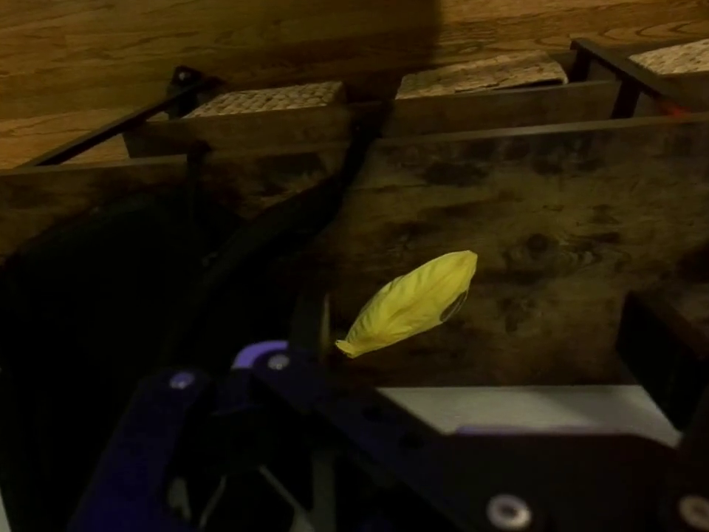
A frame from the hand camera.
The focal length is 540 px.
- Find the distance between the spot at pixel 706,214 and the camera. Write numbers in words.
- five hundred eighty-four millimetres
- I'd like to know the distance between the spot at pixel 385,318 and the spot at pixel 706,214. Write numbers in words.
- three hundred seventy-six millimetres
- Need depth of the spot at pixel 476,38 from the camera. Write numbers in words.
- one thousand two hundred forty millimetres
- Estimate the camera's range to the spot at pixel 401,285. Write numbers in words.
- six hundred thirty-five millimetres
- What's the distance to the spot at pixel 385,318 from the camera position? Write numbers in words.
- six hundred forty-seven millimetres
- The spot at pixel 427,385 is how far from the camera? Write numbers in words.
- seven hundred sixty-one millimetres
